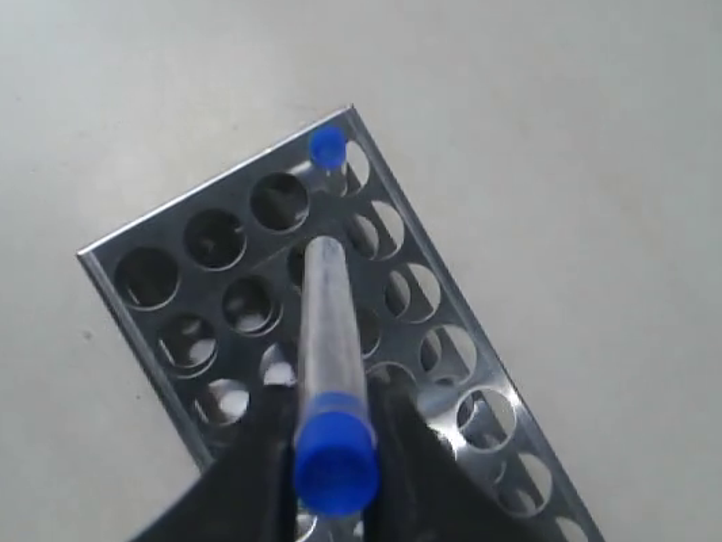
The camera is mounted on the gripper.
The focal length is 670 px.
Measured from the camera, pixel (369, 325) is 0.24 m away.
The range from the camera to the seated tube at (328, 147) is 0.20 m.
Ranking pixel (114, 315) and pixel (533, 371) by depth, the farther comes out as pixel (533, 371).
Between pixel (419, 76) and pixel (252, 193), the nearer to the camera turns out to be pixel (252, 193).
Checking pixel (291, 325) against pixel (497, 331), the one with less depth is pixel (291, 325).
